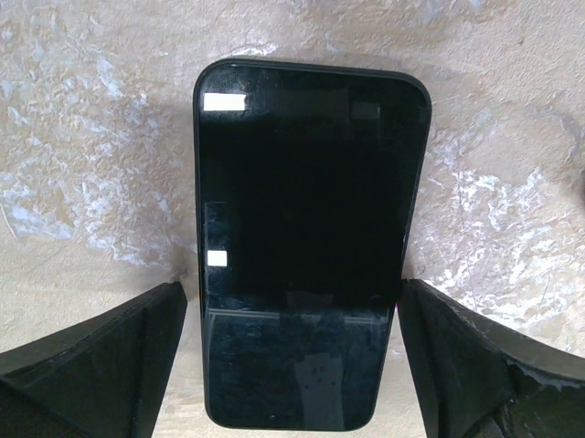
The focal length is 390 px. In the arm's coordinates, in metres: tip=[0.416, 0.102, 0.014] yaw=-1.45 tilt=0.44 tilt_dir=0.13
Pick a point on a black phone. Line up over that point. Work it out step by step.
Black phone: at (311, 131)
Spot straight below the gripper: (292, 289)
Error right in the image ≈ 0.007 m
Error up in the image ≈ 0.060 m
Image right, in the arm's axes = (cos(yaw), sin(yaw)) = (cos(-1.45), sin(-1.45)) = (0.121, -0.993)
Image up, in the arm's axes = (-sin(yaw), cos(yaw)) = (0.993, 0.121)
Move = error right × image right + error up × image up = 0.007 × (0.121, -0.993) + 0.060 × (0.993, 0.121) = (0.060, 0.000) m
New position = tip + move = (0.416, 0.102) + (0.060, 0.000) = (0.476, 0.102) m
Length of the move = √(0.060² + 0.000²) = 0.060 m
Lined up before moving (within 0.02 m)? 0.060 ≥ 0.02, so no
